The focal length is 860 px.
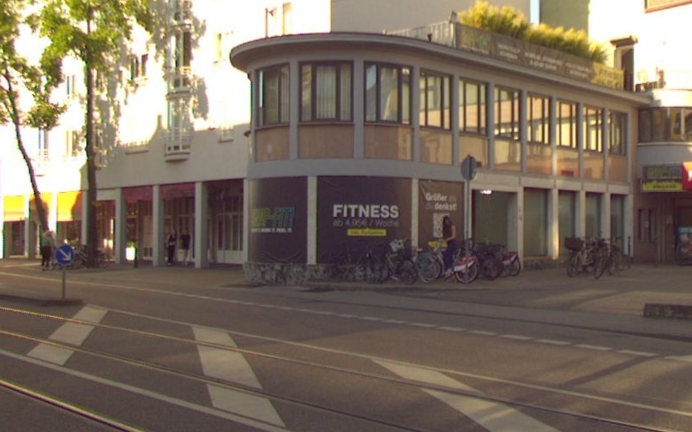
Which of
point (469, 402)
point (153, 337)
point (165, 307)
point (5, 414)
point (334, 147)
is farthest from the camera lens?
point (165, 307)

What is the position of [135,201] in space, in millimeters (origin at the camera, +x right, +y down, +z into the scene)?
(-9345, -640, 38822)

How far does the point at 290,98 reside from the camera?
23605 millimetres

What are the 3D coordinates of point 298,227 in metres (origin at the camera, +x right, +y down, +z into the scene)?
(-1.26, 0.31, 23.32)

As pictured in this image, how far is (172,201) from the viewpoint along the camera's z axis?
120ft

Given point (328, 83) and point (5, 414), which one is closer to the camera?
point (5, 414)

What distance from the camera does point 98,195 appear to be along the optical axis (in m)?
41.4

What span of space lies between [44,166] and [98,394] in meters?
28.5

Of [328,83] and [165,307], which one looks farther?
[165,307]

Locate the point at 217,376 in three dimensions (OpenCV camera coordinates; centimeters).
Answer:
(-209, 256, 1418)

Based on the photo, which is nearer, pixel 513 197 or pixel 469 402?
pixel 469 402

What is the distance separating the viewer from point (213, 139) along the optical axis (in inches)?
1361

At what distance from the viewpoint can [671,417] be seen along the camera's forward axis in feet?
33.8

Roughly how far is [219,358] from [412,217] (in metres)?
8.50

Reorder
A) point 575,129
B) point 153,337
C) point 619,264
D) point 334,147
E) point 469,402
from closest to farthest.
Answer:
point 469,402 < point 153,337 < point 334,147 < point 575,129 < point 619,264

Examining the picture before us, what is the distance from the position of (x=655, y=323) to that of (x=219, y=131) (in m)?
18.5

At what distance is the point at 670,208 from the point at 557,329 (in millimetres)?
12331

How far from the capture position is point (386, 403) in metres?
11.5

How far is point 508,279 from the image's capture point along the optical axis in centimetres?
2721

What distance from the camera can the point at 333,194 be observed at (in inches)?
909

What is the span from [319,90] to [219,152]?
39.5 feet

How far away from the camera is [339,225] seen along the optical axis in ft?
75.5

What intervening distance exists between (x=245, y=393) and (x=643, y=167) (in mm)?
26753
